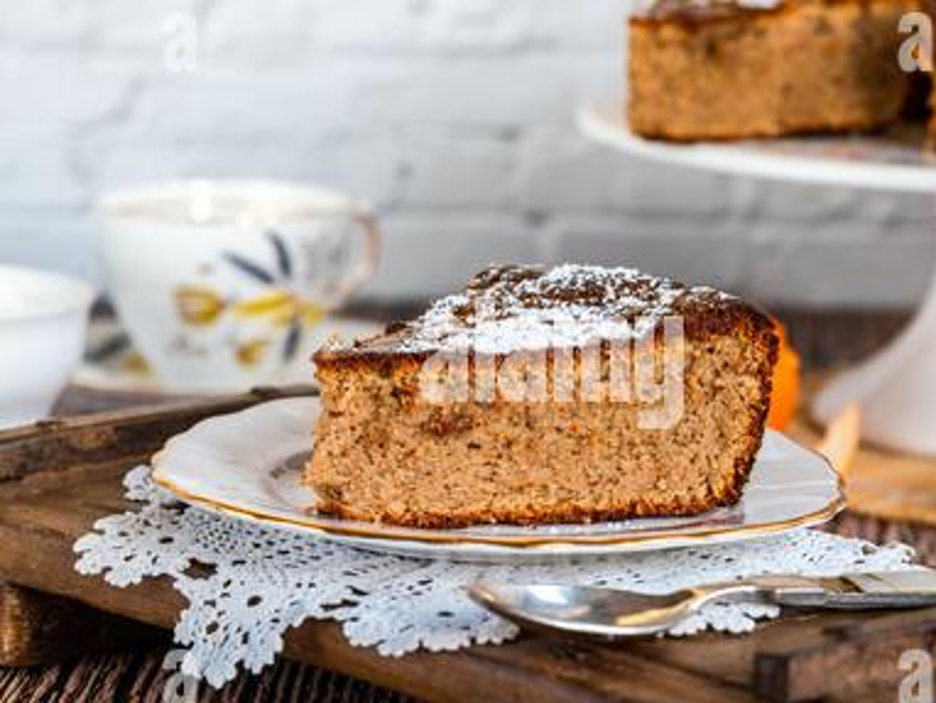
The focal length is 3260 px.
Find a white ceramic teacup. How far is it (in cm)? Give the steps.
Location: (231, 273)
Endpoints: (111, 290), (378, 253)
Apparent size = sqrt((378 - 111)^2 + (290 - 253)^2) = 270 px
Physical size ≈ 9.8 cm
Depth = focal length * physical size / apparent size = 3260 * 9.8 / 270 = 118.3 cm
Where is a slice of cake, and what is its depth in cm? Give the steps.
Location: (547, 402)
Endpoints: (317, 432), (768, 373)
Apparent size = sqrt((768 - 317)^2 + (432 - 373)^2) = 455 px
Physical size ≈ 11.4 cm
Depth = focal length * physical size / apparent size = 3260 * 11.4 / 455 = 81.7 cm
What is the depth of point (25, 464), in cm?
87.2
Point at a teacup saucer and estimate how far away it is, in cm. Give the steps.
Location: (140, 380)
Endpoints: (74, 371), (381, 331)
Apparent size = sqrt((381 - 74)^2 + (371 - 331)^2) = 310 px
Physical size ≈ 11.5 cm
Depth = focal length * physical size / apparent size = 3260 * 11.5 / 310 = 120.9 cm
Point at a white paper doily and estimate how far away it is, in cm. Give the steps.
Location: (398, 591)
Endpoints: (82, 569), (912, 554)
Apparent size = sqrt((912 - 82)^2 + (569 - 554)^2) = 830 px
Physical size ≈ 20.1 cm
Depth = focal length * physical size / apparent size = 3260 * 20.1 / 830 = 78.9 cm
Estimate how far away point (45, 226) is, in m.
1.416
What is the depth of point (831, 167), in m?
1.082
